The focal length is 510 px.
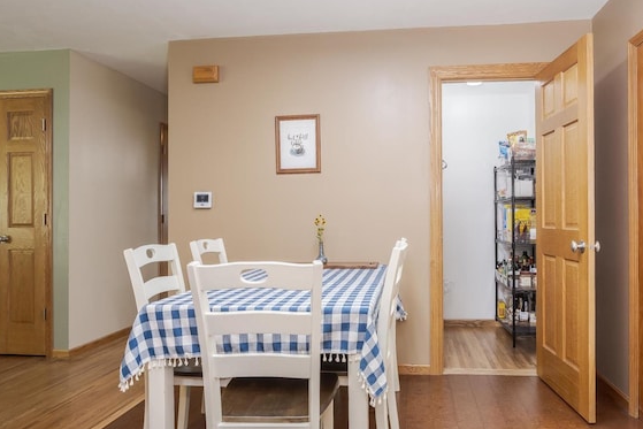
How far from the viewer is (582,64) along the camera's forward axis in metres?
2.57

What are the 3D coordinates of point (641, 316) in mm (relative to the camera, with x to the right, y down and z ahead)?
(1627, 521, 2539)

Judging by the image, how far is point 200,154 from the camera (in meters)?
3.73

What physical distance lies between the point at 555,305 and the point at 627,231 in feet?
1.86

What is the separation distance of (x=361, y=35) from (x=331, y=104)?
0.52 m

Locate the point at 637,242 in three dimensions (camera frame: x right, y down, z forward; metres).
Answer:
(1.63, 0.14, 2.58)

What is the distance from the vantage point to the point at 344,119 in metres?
3.59

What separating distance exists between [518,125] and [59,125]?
4.02 metres

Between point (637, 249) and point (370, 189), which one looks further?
point (370, 189)

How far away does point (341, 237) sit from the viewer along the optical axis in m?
3.57

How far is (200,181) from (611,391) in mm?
2966

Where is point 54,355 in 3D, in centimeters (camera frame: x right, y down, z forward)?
(-205, 109, 397)

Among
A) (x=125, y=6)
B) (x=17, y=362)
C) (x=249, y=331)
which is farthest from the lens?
(x=17, y=362)

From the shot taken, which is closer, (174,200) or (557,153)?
(557,153)

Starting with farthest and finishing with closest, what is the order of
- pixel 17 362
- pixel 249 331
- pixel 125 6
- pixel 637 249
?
pixel 17 362
pixel 125 6
pixel 637 249
pixel 249 331

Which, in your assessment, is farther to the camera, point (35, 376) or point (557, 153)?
point (35, 376)

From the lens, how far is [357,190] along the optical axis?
356 cm

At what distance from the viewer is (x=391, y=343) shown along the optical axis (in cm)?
245

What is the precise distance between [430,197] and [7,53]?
3.46 metres

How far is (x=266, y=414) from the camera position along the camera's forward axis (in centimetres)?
159

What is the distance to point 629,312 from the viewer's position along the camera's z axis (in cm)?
262

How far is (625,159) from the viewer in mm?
2716

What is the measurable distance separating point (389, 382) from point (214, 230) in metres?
1.86
